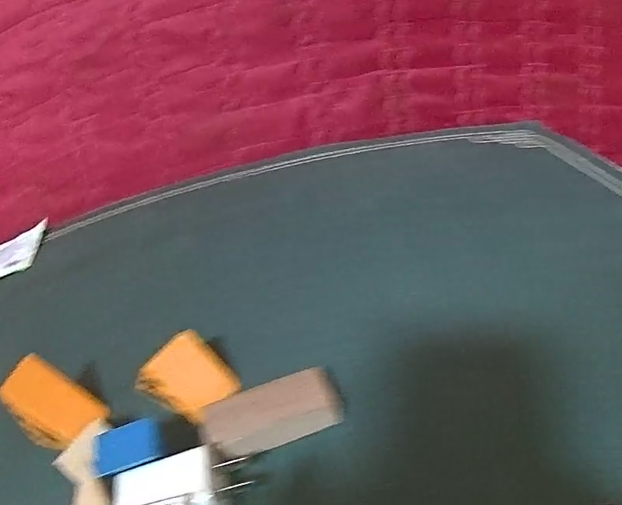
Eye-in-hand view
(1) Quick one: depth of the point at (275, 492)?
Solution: roughly 7.2 inches
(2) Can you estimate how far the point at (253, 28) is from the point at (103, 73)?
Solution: roughly 7.3 inches
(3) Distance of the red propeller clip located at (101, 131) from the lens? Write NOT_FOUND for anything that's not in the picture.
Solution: NOT_FOUND
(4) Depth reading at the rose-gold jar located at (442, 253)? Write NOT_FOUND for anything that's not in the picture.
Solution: NOT_FOUND
